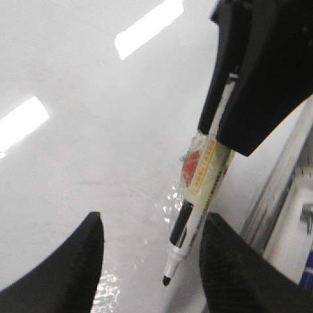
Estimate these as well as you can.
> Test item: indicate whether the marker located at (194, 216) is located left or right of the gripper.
right
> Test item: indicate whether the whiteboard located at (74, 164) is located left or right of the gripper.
left
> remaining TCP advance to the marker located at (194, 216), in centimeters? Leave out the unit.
5.6
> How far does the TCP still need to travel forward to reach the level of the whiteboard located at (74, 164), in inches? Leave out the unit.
5.5
